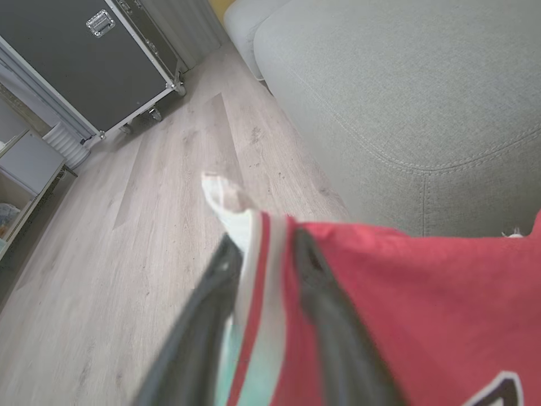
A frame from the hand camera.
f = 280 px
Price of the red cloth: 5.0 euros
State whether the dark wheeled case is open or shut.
It looks shut.
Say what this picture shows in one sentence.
A gripper is holding a red cloth with a white stripe above a pale wood-look floor, beside a grey upholstered piece of furniture.
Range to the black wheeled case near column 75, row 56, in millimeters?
1749
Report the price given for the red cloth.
The price given for the red cloth is 5.0 euros.
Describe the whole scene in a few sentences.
A dark two-fingered gripper holds up a piece of red fabric with white and pale green at its edge. Behind it are a light wood-look floor and a grey upholstered seat with visible seams. A dark case on wheels with metal edges stands in the upper left, near a shelf at the left side.
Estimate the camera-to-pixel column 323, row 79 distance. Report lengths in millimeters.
523
